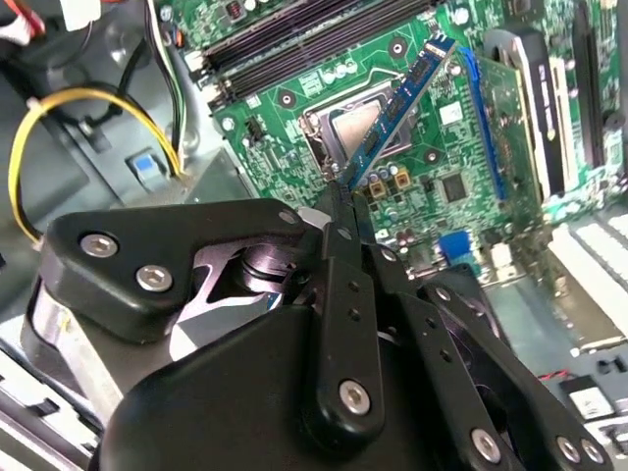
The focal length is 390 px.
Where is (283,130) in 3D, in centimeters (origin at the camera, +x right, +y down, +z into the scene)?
(-2.0, -6.9, 26.4)

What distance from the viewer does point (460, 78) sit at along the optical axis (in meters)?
0.241

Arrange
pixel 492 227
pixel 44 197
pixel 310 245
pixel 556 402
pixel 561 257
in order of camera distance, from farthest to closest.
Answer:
pixel 492 227
pixel 561 257
pixel 44 197
pixel 310 245
pixel 556 402

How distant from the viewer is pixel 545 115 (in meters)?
0.183

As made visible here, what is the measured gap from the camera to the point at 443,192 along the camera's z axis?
283 mm

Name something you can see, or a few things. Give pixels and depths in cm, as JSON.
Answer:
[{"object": "ram", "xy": [392, 113], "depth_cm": 17.5}]

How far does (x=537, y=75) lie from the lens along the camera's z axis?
174mm

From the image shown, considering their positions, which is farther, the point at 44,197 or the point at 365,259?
the point at 44,197

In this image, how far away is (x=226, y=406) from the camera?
61mm

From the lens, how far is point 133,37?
9.70 inches

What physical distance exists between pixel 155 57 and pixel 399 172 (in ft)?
0.578

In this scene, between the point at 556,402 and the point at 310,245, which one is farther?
the point at 310,245

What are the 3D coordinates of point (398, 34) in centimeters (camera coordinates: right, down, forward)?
(5.1, -11.8, 23.0)

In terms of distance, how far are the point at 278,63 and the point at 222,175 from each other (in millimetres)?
81

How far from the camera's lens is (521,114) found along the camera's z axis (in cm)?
18.4

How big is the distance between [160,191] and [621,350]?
0.905 feet

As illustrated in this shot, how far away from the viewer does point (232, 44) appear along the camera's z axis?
230 millimetres
